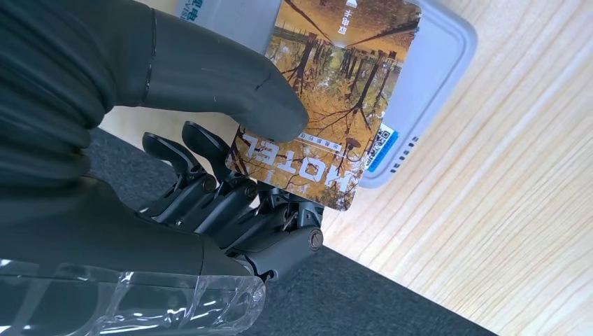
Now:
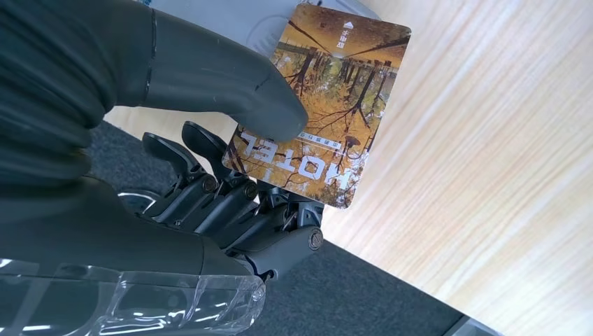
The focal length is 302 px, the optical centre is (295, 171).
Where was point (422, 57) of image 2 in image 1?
[513, 67]
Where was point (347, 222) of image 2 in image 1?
[411, 257]
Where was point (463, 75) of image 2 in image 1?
[565, 86]
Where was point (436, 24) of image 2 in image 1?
[534, 26]
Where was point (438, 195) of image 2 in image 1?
[523, 227]
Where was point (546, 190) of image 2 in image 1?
out of view
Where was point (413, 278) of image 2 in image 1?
[487, 321]
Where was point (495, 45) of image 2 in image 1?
out of view
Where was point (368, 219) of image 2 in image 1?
[437, 254]
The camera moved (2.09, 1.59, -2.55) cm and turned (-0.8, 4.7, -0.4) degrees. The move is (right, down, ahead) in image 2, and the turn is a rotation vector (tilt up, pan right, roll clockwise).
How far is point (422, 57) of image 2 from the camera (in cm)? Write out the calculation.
Same point in image 1: (513, 67)
Lens distortion: small
Corrected for the turn = (513, 67) rotated by (0.8, -4.7, 0.4) degrees = (479, 69)
Shift in x = 479 − 422 = 57 px
Pixels from centre = 479 − 295 = 184 px
Depth = (focal length × move right − pixels from centre × move ahead) ÷ shift = (302 × 2.09 − 184 × (-2.55)) ÷ 57 = (631.18 − (-469.2)) ÷ 57 = 1100.38 ÷ 57 = 19.3 cm
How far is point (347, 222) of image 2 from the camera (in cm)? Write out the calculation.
Same point in image 1: (411, 257)
Lens distortion: small
Corrected for the turn = (411, 257) rotated by (0.8, -4.7, 0.4) degrees = (382, 251)
Shift in x = 382 − 347 = 35 px
Pixels from centre = 382 − 295 = 87 px
Depth = (focal length × move right − pixels from centre × move ahead) ÷ shift = (302 × 2.09 − 87 × (-2.55)) ÷ 35 = (631.18 − (-221.85)) ÷ 35 = 853.03 ÷ 35 = 24.4 cm
